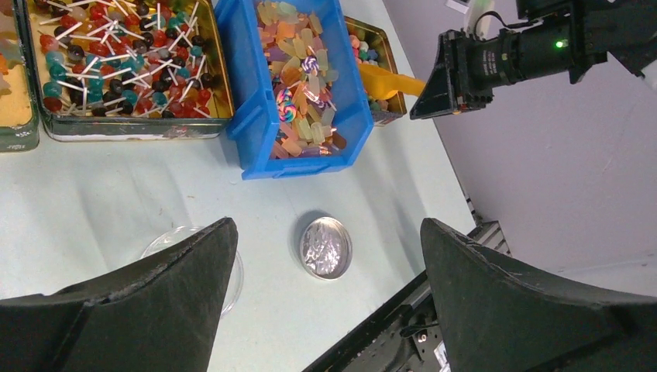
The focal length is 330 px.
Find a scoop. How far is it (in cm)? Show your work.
Location: (384, 83)
Edges: (383, 99), (392, 73)
Apparent size = √((392 - 383)² + (99 - 73)²) = 28 px
Real size ≈ 4.2 cm
Depth = focal length × real size / apparent size = 330 × 4.2 / 28 = 49.5 cm
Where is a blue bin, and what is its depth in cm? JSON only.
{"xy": [252, 129], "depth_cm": 38.0}
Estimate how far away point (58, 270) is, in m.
0.290
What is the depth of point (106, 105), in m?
0.324
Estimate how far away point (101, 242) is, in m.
0.315
